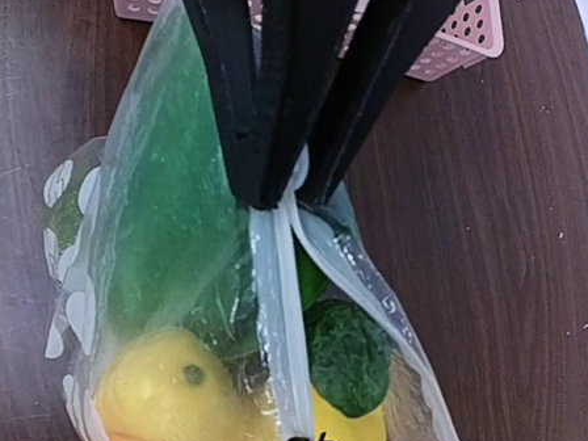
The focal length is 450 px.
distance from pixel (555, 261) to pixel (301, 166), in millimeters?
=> Pixel (301, 166) lies at a distance from pixel (555, 261) of about 412 mm.
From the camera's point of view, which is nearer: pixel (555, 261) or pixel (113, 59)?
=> In the depth comparison of pixel (555, 261) and pixel (113, 59), the closer one is pixel (113, 59).
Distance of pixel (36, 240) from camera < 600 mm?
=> Yes.
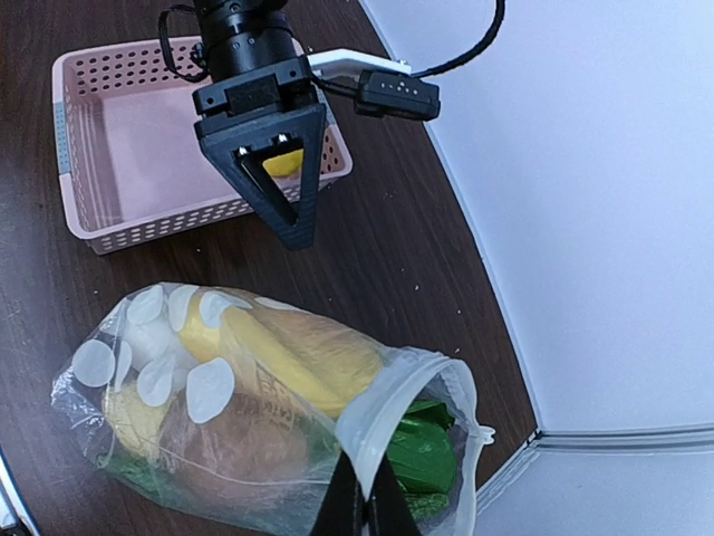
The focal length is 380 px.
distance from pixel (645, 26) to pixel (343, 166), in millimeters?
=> Pixel (343, 166) lies at a distance from pixel (645, 26) of about 456 mm.
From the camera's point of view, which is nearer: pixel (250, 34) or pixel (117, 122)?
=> In the depth comparison of pixel (250, 34) and pixel (117, 122), the closer one is pixel (250, 34).
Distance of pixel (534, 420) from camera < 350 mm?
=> No.
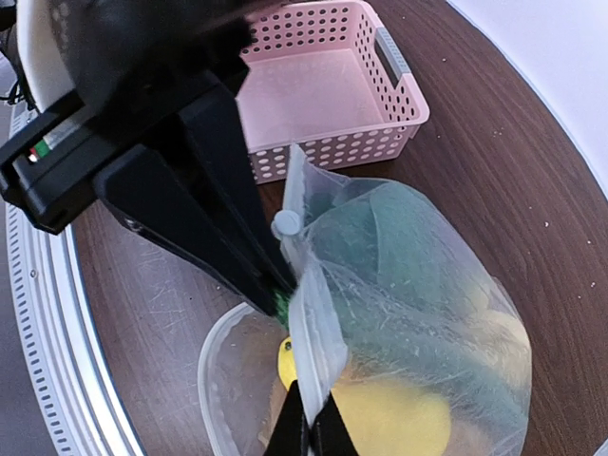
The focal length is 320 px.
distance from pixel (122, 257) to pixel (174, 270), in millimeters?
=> Pixel (174, 270) lies at a distance from pixel (122, 257) of about 69 mm.
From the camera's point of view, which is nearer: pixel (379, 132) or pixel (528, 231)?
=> In the depth comparison of pixel (379, 132) and pixel (528, 231), the closer one is pixel (379, 132).
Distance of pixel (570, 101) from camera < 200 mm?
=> No.
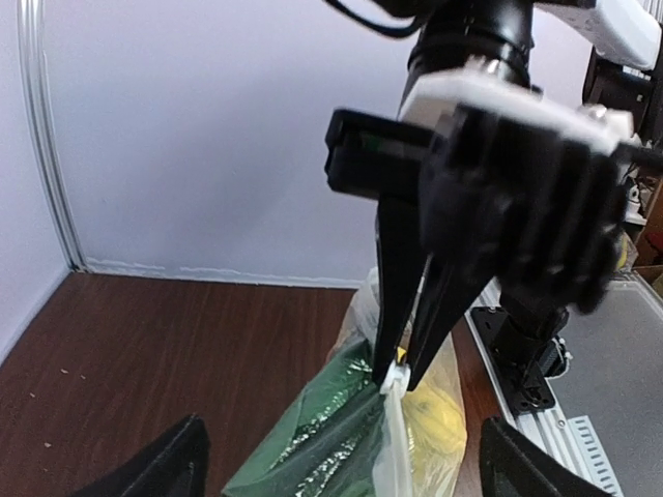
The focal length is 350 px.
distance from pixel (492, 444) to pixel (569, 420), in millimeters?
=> Pixel (569, 420) lies at a distance from pixel (492, 444) of about 406 mm.
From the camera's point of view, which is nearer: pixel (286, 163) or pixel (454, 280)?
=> In the depth comparison of pixel (286, 163) and pixel (454, 280), the closer one is pixel (454, 280).
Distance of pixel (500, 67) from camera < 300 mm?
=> Yes.
